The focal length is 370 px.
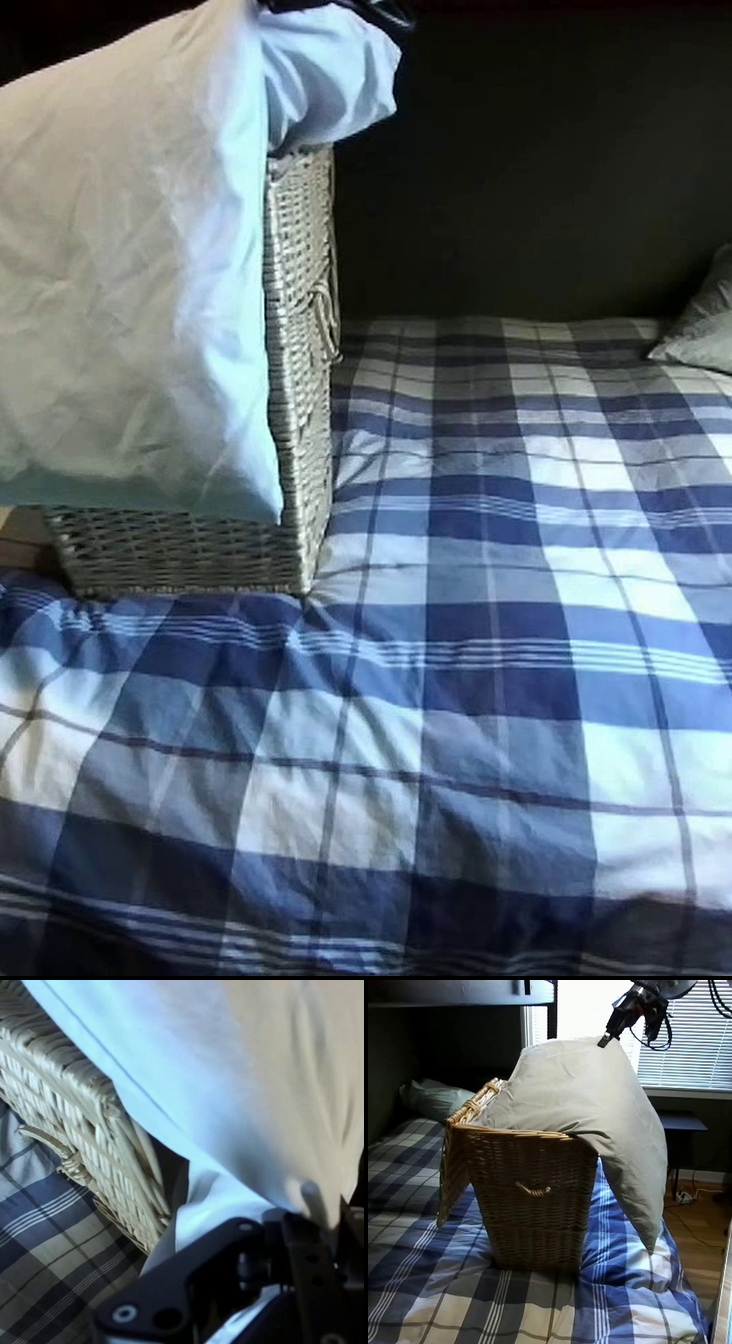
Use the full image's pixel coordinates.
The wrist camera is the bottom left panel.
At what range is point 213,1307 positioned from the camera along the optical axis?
106 millimetres

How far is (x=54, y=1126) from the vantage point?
0.50 metres

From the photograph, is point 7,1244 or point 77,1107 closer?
point 77,1107

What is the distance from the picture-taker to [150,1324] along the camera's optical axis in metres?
0.09

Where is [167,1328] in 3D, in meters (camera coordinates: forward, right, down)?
(0.089, -0.003, 0.039)

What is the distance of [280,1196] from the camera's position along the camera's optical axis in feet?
0.45

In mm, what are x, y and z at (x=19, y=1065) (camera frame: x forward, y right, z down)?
(440, -176, -105)

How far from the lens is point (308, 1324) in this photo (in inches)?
2.76

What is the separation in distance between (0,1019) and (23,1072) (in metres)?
0.06

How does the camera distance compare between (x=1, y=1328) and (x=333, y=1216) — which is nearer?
(x=333, y=1216)

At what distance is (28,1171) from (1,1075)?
0.30m

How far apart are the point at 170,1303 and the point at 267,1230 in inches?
1.91

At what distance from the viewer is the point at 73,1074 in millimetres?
332

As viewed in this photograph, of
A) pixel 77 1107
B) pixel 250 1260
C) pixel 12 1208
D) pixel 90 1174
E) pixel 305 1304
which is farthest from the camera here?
pixel 12 1208

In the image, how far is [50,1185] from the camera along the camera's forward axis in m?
0.86

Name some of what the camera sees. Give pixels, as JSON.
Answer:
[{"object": "plump pale fabric pillow", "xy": [251, 1081]}]

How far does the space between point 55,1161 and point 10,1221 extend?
15.6 centimetres

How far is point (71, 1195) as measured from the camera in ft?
3.00
